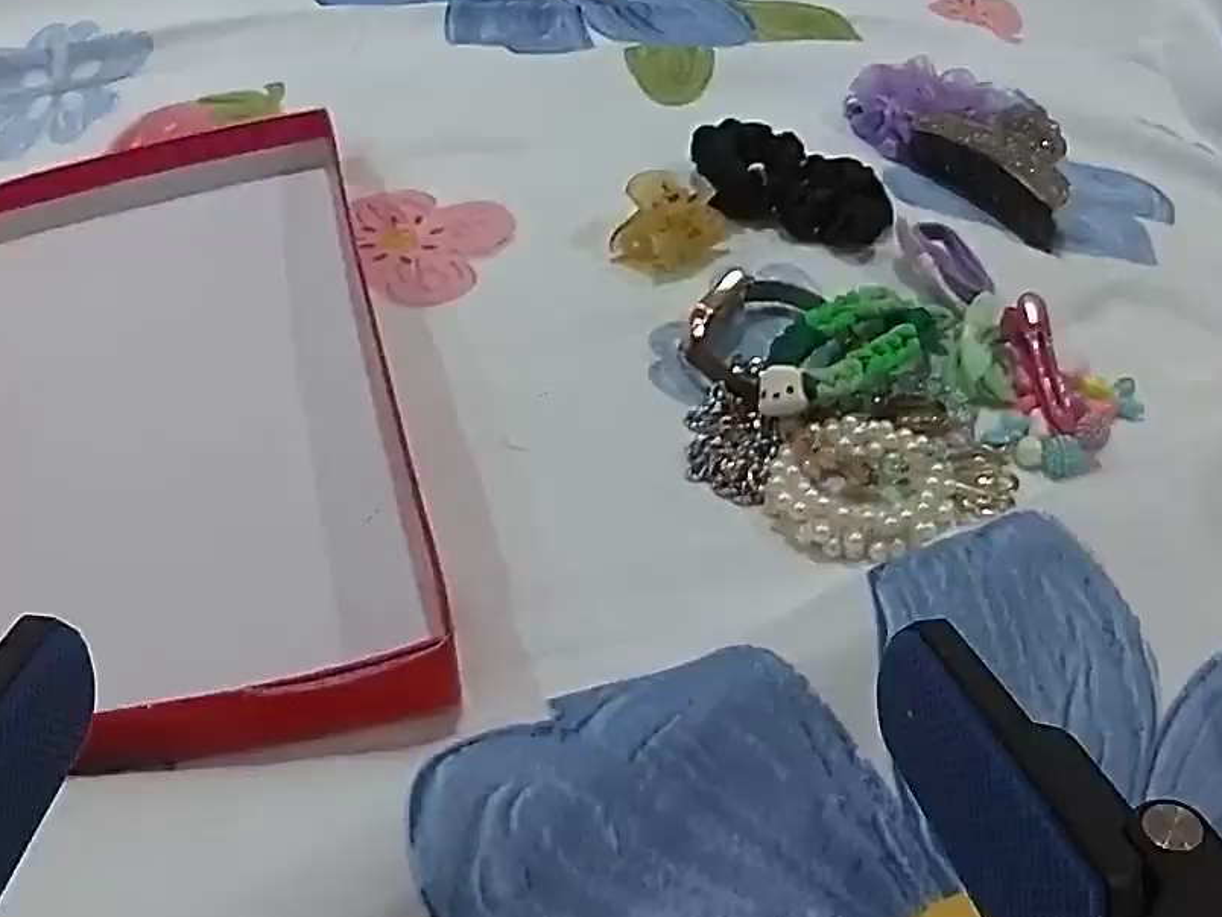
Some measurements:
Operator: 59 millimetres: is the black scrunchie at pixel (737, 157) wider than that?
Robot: Nope
